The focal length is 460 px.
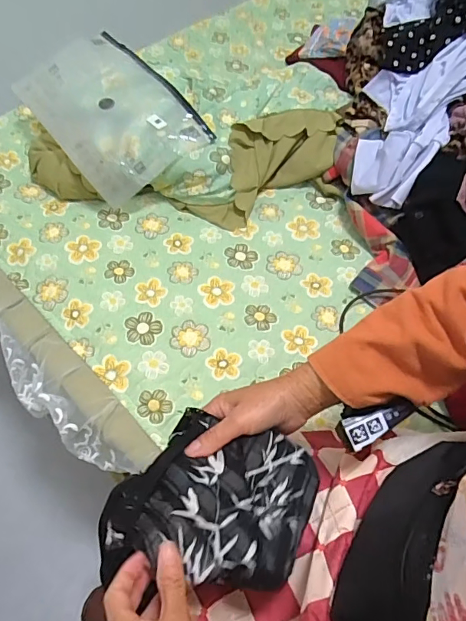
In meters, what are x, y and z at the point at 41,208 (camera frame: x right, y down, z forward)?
(-0.328, -0.175, 0.787)

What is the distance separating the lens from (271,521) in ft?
1.223

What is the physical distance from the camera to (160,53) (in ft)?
3.546

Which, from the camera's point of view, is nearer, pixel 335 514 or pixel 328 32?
pixel 335 514

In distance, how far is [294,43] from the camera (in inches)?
44.63

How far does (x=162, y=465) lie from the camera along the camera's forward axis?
40.4 cm

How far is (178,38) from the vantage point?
3.657 ft

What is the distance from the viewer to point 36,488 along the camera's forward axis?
3.106 ft

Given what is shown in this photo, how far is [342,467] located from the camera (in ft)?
1.474

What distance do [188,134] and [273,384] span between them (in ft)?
1.644

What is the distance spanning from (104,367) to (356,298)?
1.246 feet

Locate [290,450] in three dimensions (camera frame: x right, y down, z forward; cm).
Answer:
(5.2, 12.7, 41.3)

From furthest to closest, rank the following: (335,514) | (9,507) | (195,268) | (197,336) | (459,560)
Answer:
(9,507) > (195,268) > (197,336) > (335,514) > (459,560)

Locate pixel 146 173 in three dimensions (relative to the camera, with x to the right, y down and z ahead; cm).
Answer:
(-14.2, -22.3, 74.7)

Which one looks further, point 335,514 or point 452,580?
point 335,514

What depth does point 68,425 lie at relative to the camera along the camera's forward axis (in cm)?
60.4

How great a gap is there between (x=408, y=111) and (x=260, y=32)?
57.7 centimetres

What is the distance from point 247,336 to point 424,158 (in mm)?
387

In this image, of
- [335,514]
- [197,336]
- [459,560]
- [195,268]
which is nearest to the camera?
[459,560]

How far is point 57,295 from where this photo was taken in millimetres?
682

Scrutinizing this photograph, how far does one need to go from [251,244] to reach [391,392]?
0.419 m

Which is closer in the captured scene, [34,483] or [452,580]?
[452,580]

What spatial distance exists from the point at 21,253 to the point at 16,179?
7.50 inches
